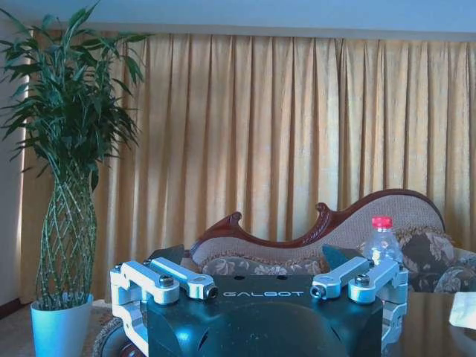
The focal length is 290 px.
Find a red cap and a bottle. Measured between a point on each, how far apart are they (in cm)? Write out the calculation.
Red cap: at (379, 221), depth ~ 50.0 cm
Bottle: at (382, 245), depth ~ 49.5 cm
Difference in the image plane ~ 4.1 cm
Depth difference = 50.0 - 49.5 = 0.5 cm
Distance = sqrt(difference in the image plane**2 + depth difference**2) = sqrt(4.1**2 + 0.5**2) = 4.1 cm
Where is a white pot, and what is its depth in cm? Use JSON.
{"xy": [60, 330], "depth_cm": 163.8}
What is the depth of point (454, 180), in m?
2.46
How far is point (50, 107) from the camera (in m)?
1.63
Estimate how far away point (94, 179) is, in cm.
195.7
